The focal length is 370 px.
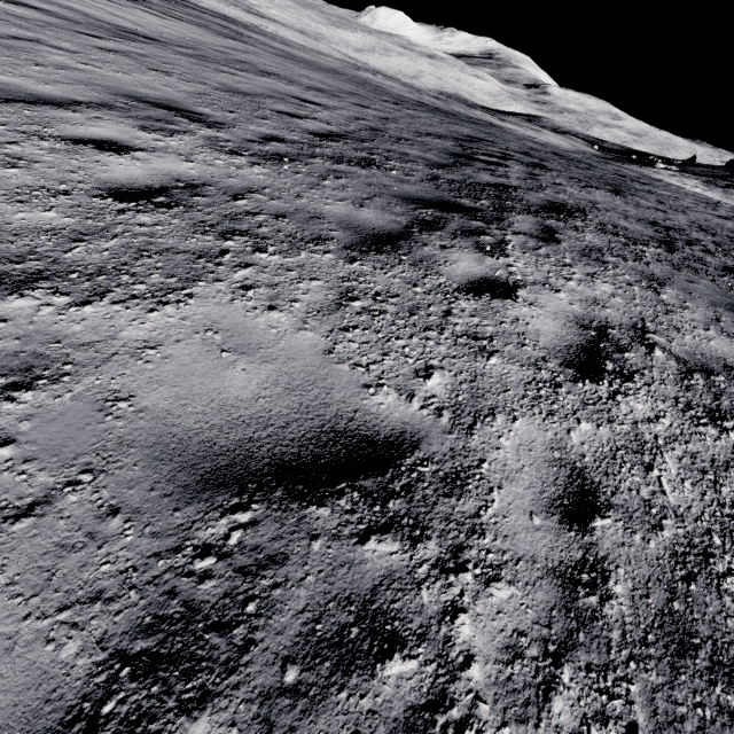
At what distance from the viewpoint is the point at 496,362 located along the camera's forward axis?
2.68m

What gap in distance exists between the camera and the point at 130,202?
3.15 meters

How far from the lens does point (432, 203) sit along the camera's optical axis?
15.6 feet

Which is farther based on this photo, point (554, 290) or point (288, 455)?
point (554, 290)

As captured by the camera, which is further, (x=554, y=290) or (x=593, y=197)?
(x=593, y=197)

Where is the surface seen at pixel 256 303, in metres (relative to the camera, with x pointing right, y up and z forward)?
(-0.77, 0.44, 2.54)

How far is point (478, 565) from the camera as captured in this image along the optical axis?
1.66 m

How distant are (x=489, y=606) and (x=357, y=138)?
7.56 metres

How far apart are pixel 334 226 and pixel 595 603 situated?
3.45 meters

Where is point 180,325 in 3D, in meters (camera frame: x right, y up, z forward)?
(-1.14, 0.26, 2.25)

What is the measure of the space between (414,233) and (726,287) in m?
4.72

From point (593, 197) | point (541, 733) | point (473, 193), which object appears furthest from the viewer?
point (593, 197)

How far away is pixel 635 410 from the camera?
8.75ft

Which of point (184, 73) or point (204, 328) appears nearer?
point (204, 328)

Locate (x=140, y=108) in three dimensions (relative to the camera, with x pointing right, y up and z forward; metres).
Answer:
(-2.92, 3.34, 4.74)

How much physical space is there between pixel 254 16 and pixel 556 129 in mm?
62232

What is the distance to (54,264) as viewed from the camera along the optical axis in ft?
7.83

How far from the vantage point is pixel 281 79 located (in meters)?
9.45

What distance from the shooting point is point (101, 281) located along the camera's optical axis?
2357 mm

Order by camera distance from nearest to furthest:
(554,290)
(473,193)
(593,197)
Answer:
(554,290) → (473,193) → (593,197)

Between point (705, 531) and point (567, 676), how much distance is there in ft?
4.34

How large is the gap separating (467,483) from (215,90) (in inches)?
313

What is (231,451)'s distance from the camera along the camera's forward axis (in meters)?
1.77
